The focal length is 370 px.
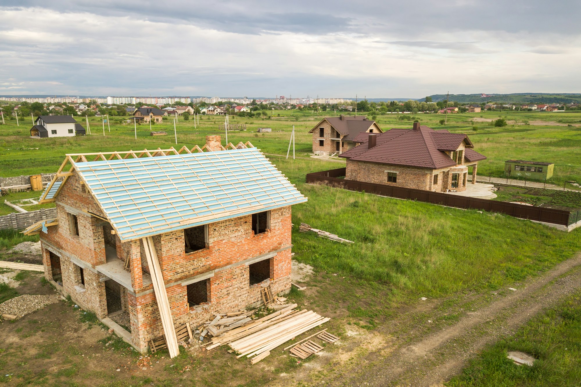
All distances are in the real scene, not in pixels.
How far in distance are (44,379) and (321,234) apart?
14783 mm

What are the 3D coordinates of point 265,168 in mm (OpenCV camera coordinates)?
(-1107, -1076, 16312)

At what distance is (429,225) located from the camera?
23484 millimetres

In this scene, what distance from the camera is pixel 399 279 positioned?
55.6ft

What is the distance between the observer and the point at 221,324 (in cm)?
1310

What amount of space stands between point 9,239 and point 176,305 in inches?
596

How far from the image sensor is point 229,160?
1593 cm

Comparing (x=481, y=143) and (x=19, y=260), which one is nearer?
(x=19, y=260)

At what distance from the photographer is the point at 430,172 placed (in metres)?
30.9

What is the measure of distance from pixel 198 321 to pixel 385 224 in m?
14.5

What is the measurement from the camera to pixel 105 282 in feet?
52.1

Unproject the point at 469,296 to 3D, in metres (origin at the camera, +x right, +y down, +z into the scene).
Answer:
(7.54, 4.35, 15.80)

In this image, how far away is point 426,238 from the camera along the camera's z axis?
21.4 m

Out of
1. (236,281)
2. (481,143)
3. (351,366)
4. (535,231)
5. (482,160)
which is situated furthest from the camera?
(481,143)

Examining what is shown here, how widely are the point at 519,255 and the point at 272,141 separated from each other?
2075 inches

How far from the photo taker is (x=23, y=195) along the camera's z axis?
3056cm

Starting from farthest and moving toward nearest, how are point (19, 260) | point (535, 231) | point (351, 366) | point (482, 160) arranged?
point (482, 160) → point (535, 231) → point (19, 260) → point (351, 366)

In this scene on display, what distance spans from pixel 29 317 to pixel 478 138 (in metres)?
74.3

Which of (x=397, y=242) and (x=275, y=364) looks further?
(x=397, y=242)

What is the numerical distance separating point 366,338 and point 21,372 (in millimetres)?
10676

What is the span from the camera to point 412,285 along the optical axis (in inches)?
653

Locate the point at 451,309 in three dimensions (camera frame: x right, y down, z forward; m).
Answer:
(6.35, 4.57, 14.80)

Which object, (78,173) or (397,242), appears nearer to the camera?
(78,173)
